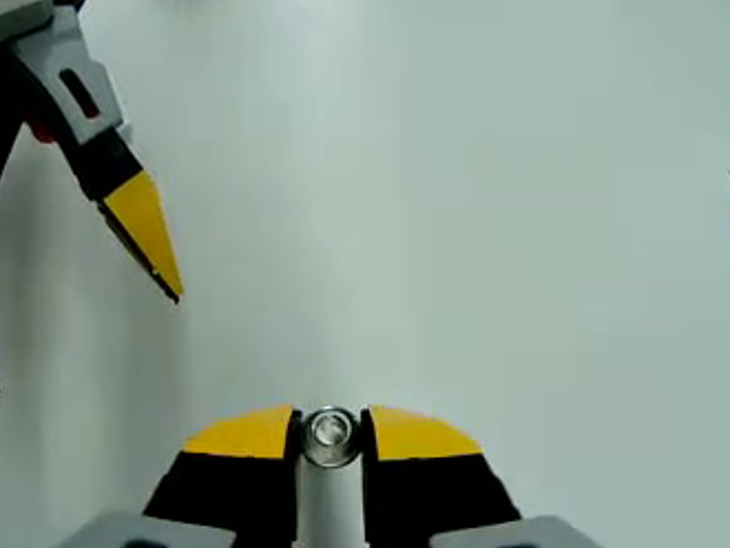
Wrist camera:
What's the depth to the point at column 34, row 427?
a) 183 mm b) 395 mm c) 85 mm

a

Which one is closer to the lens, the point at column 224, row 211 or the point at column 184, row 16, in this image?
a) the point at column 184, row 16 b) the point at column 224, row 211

b

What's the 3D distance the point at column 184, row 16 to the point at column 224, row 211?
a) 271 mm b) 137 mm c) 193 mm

c

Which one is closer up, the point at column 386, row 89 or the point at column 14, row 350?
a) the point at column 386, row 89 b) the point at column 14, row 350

b

